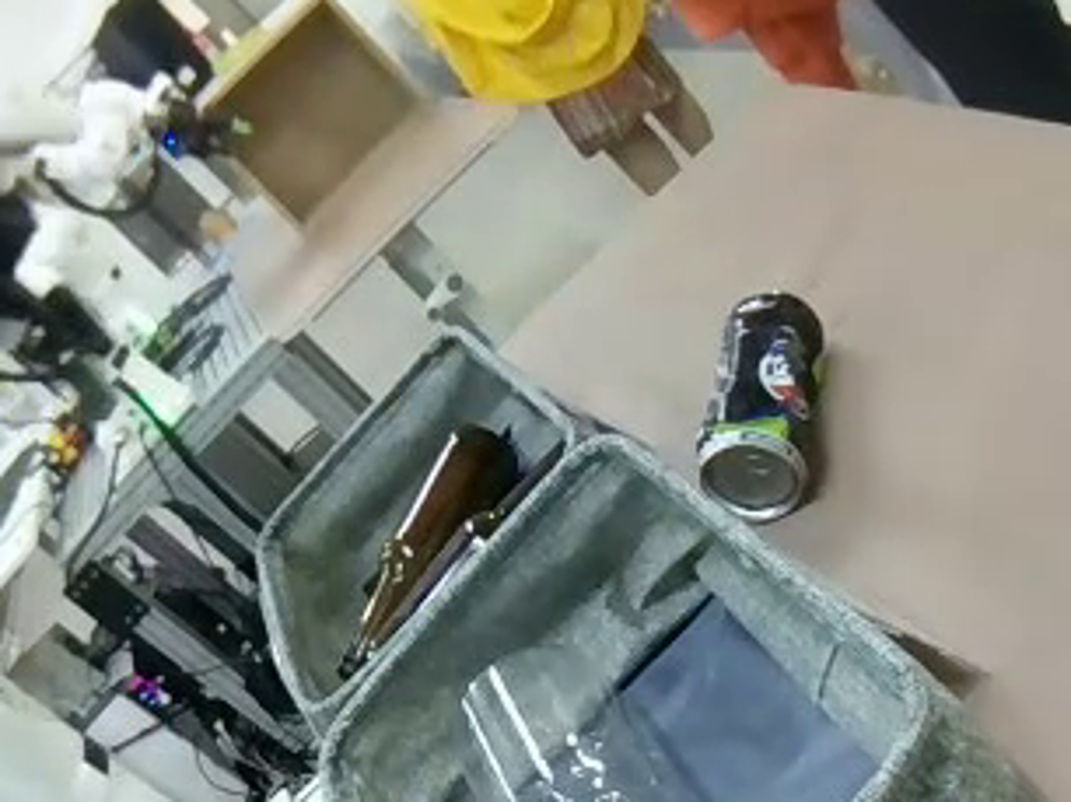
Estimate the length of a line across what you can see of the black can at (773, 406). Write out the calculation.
Real size ~ 5.5 cm
Edges: (711, 402), (816, 409)
Apparent size = sqrt((816 - 711)**2 + (409 - 402)**2) = 105 px
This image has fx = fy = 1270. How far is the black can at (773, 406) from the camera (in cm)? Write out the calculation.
Distance = focal length * real size / apparent size = 1270 * 5.5 / 105 = 66.5 cm
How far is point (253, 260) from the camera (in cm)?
260.6
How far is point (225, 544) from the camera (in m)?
2.40
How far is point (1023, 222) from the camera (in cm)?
66.9
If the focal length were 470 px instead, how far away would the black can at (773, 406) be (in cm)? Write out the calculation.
Distance = focal length * real size / apparent size = 470 * 5.5 / 105 = 24.6 cm
